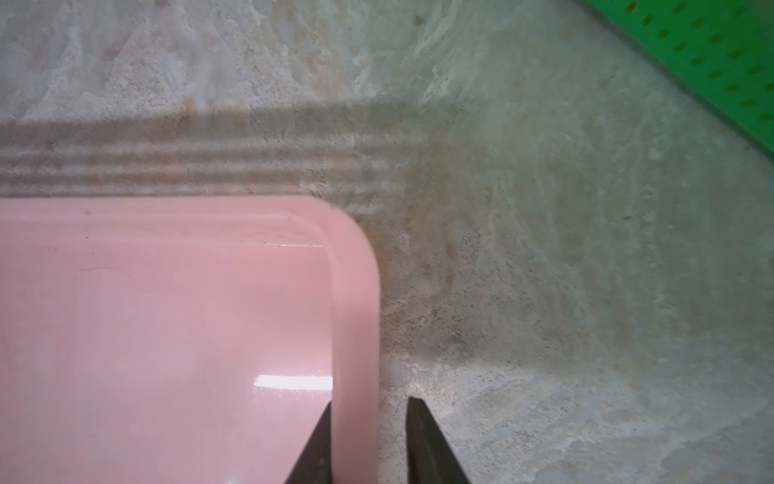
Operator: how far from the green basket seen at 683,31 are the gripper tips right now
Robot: roughly 17.6 centimetres
